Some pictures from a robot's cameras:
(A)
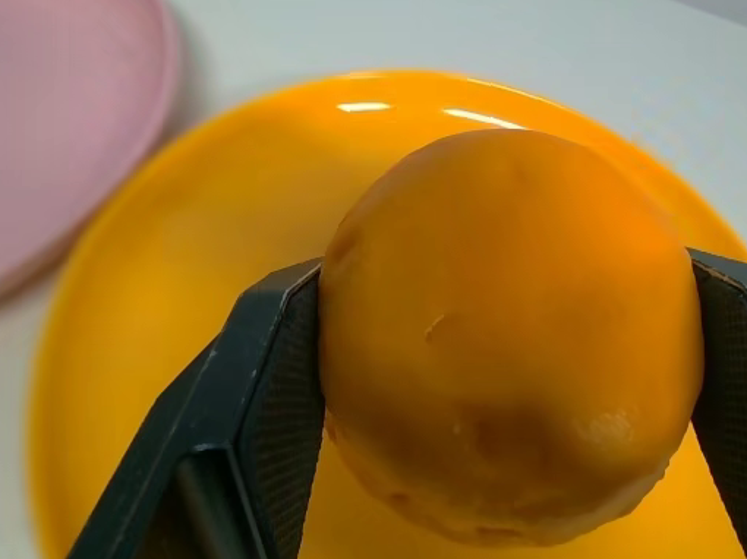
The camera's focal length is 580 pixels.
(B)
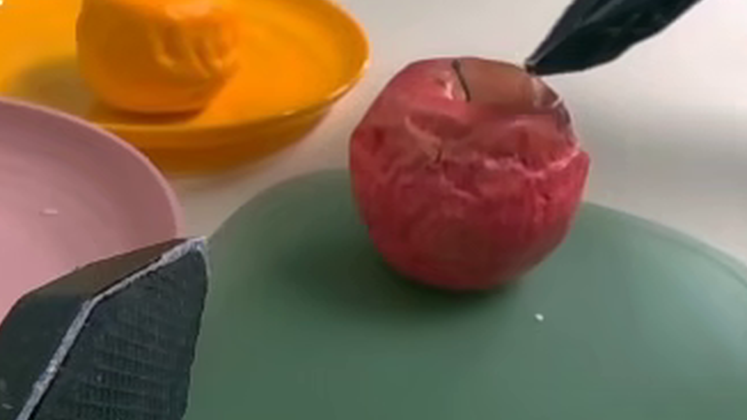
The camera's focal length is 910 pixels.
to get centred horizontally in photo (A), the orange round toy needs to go left.
